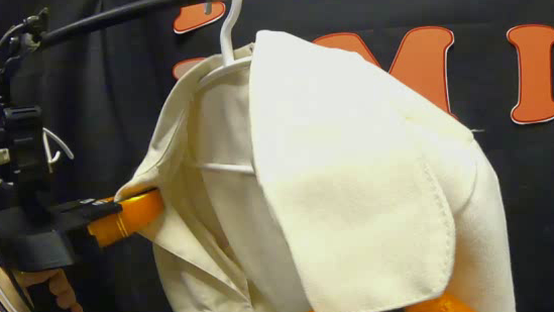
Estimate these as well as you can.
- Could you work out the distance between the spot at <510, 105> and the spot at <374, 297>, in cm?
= 84.4
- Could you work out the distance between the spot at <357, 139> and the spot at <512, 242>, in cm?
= 99.2
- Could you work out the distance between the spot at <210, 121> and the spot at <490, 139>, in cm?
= 75.8
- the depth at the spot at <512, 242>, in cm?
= 76.7
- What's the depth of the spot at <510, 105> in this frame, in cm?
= 67.4
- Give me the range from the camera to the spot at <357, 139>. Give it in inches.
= 4.6
